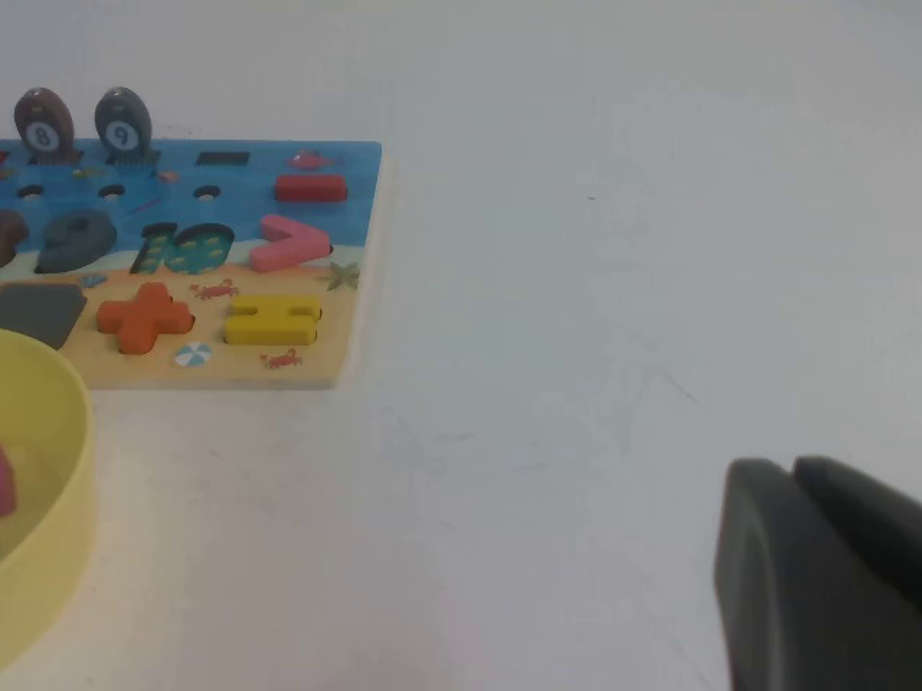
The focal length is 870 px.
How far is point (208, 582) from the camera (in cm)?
25.7
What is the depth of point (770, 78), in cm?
49.9
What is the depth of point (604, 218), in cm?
39.7
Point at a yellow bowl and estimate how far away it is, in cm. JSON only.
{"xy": [45, 477], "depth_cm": 27.9}
